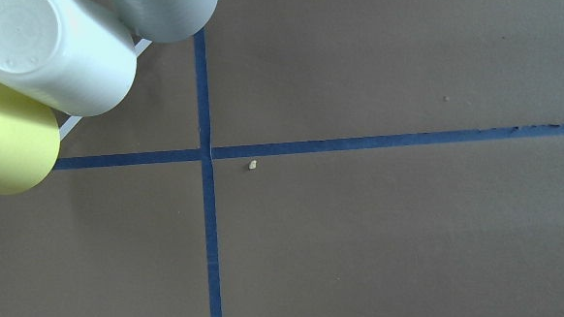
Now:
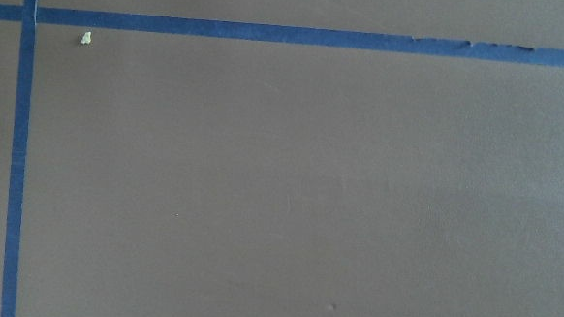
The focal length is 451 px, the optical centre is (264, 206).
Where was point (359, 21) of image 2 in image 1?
[442, 125]
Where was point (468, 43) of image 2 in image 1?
[517, 128]
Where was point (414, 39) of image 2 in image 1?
[481, 131]
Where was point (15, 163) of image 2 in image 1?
[211, 262]
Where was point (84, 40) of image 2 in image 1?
[251, 166]
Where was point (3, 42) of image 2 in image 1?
[188, 176]
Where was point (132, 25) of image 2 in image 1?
[283, 151]
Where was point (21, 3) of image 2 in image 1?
[199, 147]
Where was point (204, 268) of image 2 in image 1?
[364, 313]
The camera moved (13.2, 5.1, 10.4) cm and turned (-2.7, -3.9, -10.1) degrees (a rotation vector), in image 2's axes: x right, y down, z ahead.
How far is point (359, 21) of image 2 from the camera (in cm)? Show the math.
In image 1: (442, 125)
Lens distortion: small
With the camera's turn undone = (442, 125) rotated by (2.7, 3.9, 10.1) degrees = (494, 137)
Disparity in x = 494 − 359 = 135 px
Pixels from centre = 494 − 264 = 230 px
Depth = (focal length × move right − pixels from centre × move ahead) ÷ disparity = (451 × 13.2 − 230 × 10.4) ÷ 135 = (5953.2 − 2392) ÷ 135 = 3561.2 ÷ 135 = 26.4 cm
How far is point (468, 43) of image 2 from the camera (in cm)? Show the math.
In image 1: (517, 128)
Lens distortion: small
With the camera's turn undone = (517, 128) rotated by (2.7, 3.9, 10.1) degrees = (573, 153)
Disparity in y = 153 − 43 = 110 px
Pixels from centre = 153 − 206 = -53 px
Depth = (focal length × move down − pixels from centre × move ahead) ÷ disparity = (451 × 5.1 − (-53) × 10.4) ÷ 110 = (2300.1 − (-551.2)) ÷ 110 = 2851.3 ÷ 110 = 25.9 cm
